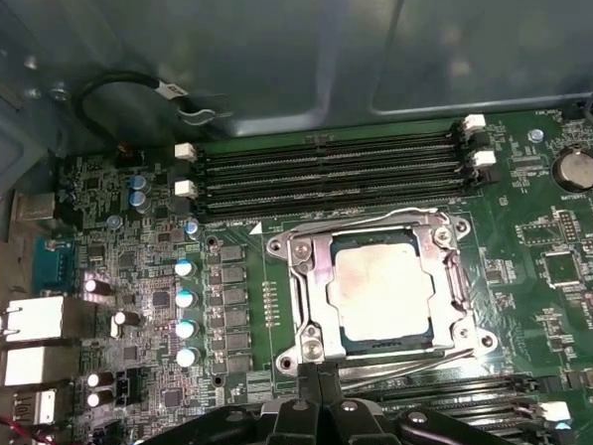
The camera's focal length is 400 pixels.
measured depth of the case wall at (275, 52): 16.3 cm.
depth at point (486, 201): 20.6 cm.
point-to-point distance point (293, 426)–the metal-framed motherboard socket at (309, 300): 9.3 cm.
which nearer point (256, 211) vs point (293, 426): Point (293, 426).
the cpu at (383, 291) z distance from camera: 18.5 cm.
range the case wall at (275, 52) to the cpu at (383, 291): 11.6 cm.
